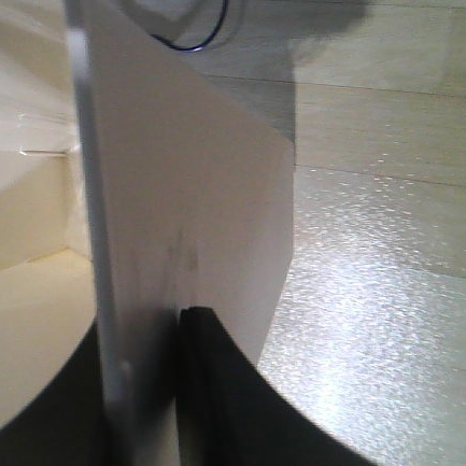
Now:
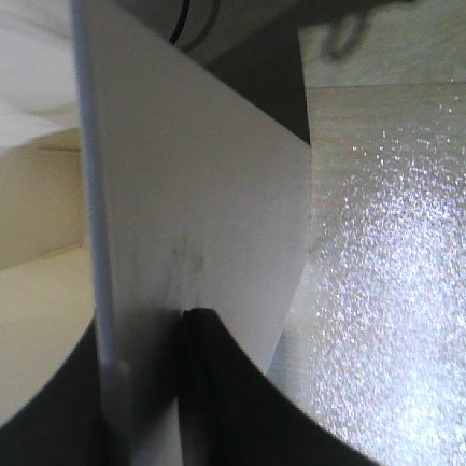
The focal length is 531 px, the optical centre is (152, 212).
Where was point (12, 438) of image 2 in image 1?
on the gripper
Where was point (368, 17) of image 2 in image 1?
[333, 40]
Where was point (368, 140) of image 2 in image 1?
[325, 120]
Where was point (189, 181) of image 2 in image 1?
moved
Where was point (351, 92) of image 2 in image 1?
[317, 87]
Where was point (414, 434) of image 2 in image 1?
[333, 314]
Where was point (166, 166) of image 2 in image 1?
moved
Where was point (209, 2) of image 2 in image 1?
[230, 15]
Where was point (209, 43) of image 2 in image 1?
[227, 43]
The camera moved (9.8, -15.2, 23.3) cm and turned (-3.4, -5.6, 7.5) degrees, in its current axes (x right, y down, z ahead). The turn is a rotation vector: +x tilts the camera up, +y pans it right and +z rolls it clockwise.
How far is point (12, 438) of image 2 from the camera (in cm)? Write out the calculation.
Same point in image 1: it moves with the camera, so can't triangulate
Depth ≈ 6.9 cm
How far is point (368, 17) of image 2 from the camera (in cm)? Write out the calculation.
Same point in image 1: (333, 40)
Lens distortion: small
Without the rotation = (333, 40) rotated by (3.4, 5.6, -7.5) degrees = (370, -30)
Disparity in y = -30 - 17 = -47 px
Pixels from centre = -30 - 212 = -242 px
Depth = (focal length × move down - pixels from centre × move ahead) / disparity = (531 × (-15.2) - (-242) × 23.3) / (-47) = (-8071.2 - (-5638.6)) / (-47) = -2432.6 / (-47) = 51.8 cm
